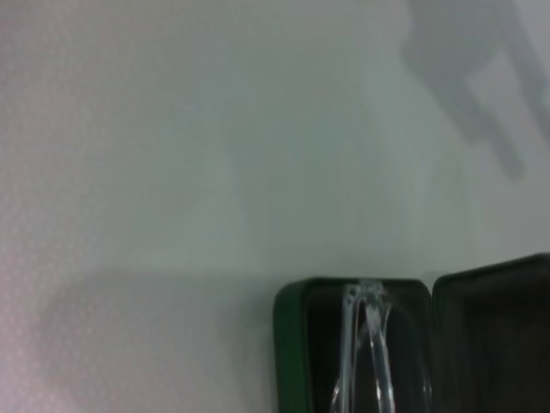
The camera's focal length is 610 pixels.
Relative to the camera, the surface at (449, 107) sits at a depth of 28.9 centimetres.
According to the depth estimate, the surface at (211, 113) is 21.4 centimetres from the camera.
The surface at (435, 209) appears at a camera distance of 26.6 centimetres.
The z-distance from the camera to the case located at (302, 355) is 19.3 centimetres.
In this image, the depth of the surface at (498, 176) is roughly 29.7 centimetres.
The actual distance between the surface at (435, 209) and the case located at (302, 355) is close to 10.7 centimetres.
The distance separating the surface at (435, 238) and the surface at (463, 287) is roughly 5.4 centimetres.
